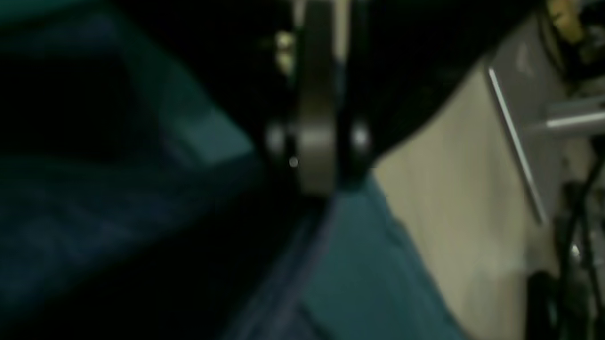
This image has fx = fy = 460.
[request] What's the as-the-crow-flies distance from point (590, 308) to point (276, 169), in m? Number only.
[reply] 0.583
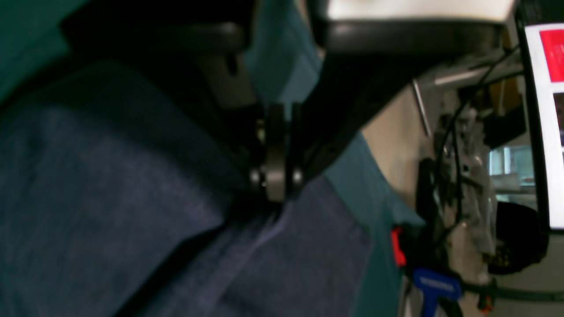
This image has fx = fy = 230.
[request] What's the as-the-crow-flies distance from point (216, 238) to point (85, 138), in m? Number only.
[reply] 0.097
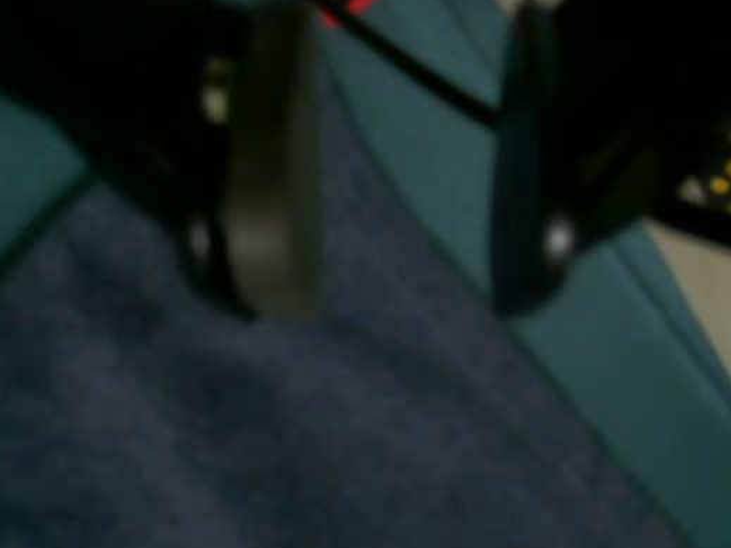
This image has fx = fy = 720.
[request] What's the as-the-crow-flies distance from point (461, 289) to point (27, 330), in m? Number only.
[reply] 0.153
